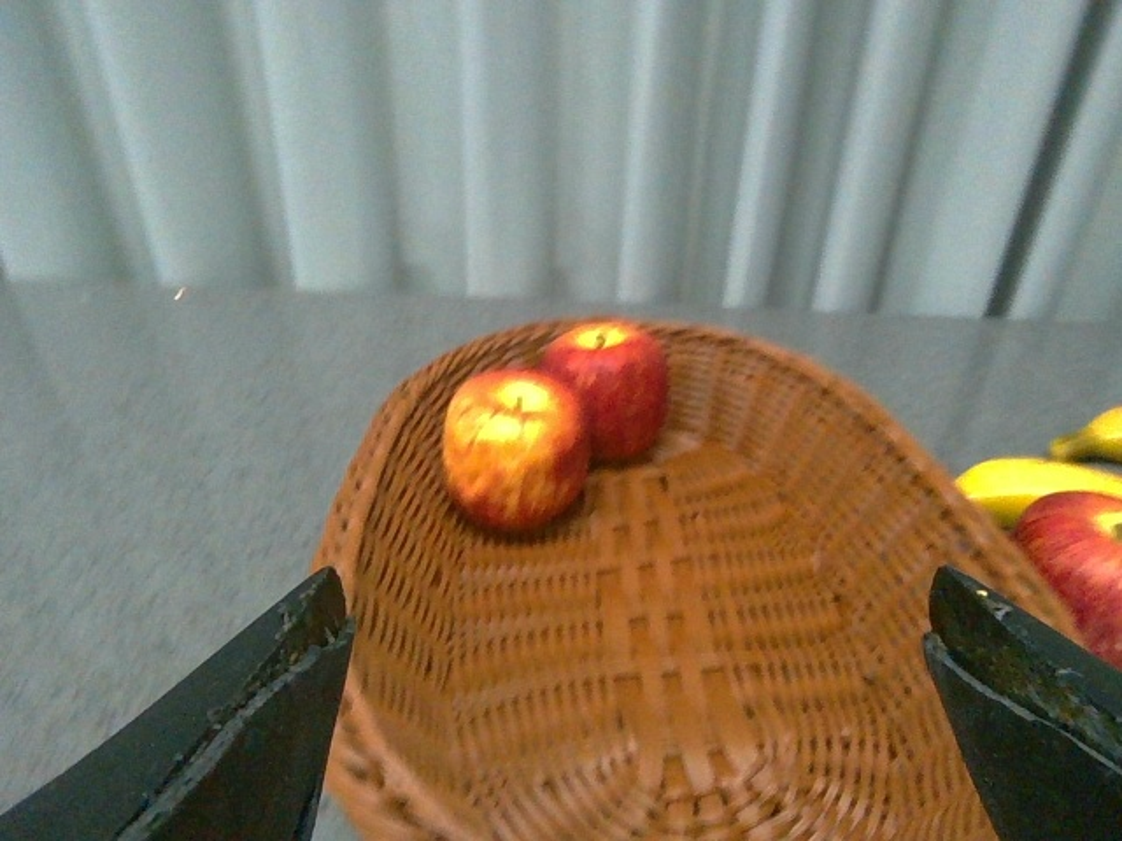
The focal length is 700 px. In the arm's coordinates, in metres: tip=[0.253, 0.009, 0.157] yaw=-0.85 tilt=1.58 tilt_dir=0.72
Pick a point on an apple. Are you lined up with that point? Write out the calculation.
Apple: at (516, 437)
Where the gripper would land, going straight down: below the image
Gap right in the image ≈ -0.025 m
Gap up in the image ≈ 0.176 m
Image right, in the arm's axes = (cos(yaw), sin(yaw)) = (cos(-0.85), sin(-0.85)) = (0.660, -0.751)
Image up, in the arm's axes = (-sin(yaw), cos(yaw)) = (0.751, 0.660)
Move = gap right * image right + gap up * image up = -0.025 * (0.660, -0.751) + 0.176 * (0.751, 0.660) = (0.116, 0.135) m
Target = tip + move = (0.253, 0.009) + (0.116, 0.135) = (0.369, 0.144) m
Distance to move = sqrt(0.116^2 + 0.135^2) = 0.178 m
Lined up (within 0.02 m)? 0.178 >= 0.02, so no
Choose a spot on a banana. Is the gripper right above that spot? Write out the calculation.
Banana: at (1003, 486)
Where the gripper would land, going straight down: below the image
Gap right in the image ≈ 0.219 m
Gap up in the image ≈ 0.213 m
Image right, in the arm's axes = (cos(yaw), sin(yaw)) = (cos(-0.85), sin(-0.85)) = (0.660, -0.751)
Image up, in the arm's axes = (-sin(yaw), cos(yaw)) = (0.751, 0.660)
Move = gap right * image right + gap up * image up = 0.219 * (0.660, -0.751) + 0.213 * (0.751, 0.660) = (0.305, -0.024) m
Target = tip + move = (0.253, 0.009) + (0.305, -0.024) = (0.558, -0.015) m
Distance to move = sqrt(0.305^2 + (-0.024)^2) = 0.306 m
Lined up (within 0.02 m)? 0.306 >= 0.02, so no
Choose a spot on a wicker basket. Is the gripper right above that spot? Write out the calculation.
Wicker basket: at (688, 661)
Where the gripper would land, going straight down: below the image
Gap right in the image ≈ 0.045 m
Gap up in the image ≈ 0.111 m
Image right, in the arm's axes = (cos(yaw), sin(yaw)) = (cos(-0.85), sin(-0.85)) = (0.660, -0.751)
Image up, in the arm's axes = (-sin(yaw), cos(yaw)) = (0.751, 0.660)
Move = gap right * image right + gap up * image up = 0.045 * (0.660, -0.751) + 0.111 * (0.751, 0.660) = (0.113, 0.039) m
Target = tip + move = (0.253, 0.009) + (0.113, 0.039) = (0.366, 0.048) m
Distance to move = sqrt(0.113^2 + 0.039^2) = 0.120 m
Lined up (within 0.02 m)? 0.120 >= 0.02, so no
